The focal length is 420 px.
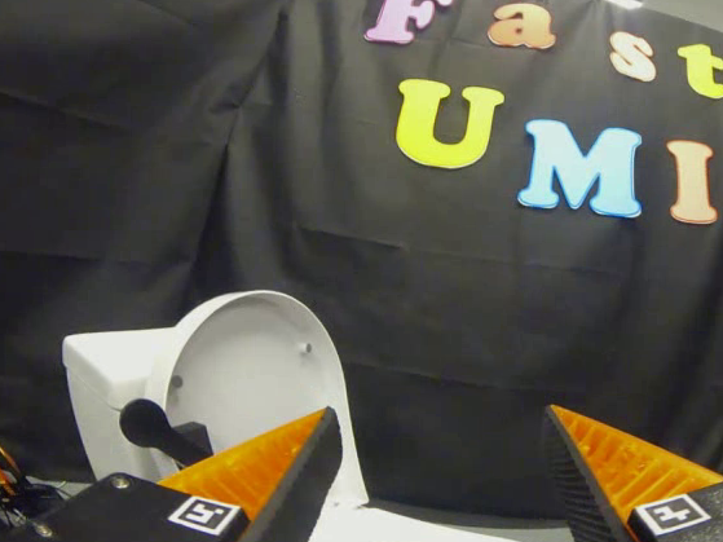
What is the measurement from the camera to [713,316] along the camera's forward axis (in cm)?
91.0

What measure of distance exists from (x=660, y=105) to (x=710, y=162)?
0.281 m

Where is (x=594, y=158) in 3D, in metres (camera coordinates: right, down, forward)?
(0.676, -0.379, 1.070)

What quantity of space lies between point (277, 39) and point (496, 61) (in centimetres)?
80.3

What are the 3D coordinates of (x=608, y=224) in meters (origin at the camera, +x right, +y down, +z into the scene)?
(0.689, -0.144, 1.039)

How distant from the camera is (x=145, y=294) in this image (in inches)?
43.61

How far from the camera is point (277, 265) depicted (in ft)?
4.081

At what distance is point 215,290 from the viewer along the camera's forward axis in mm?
1261

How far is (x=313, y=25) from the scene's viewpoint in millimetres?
1313

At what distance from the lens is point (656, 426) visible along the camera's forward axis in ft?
3.130

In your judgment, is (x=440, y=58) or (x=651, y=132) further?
(x=440, y=58)

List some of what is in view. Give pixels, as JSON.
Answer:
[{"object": "short black knob-ended handle", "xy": [157, 426]}, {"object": "white cistern", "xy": [105, 388]}, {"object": "toilet lid", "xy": [252, 375]}]

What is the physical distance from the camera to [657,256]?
3.249 feet

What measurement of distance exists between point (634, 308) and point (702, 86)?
3.202 feet

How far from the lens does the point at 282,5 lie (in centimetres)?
135.4

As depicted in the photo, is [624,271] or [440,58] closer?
[624,271]

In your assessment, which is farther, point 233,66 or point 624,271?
point 233,66

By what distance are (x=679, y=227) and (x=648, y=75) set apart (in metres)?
0.645
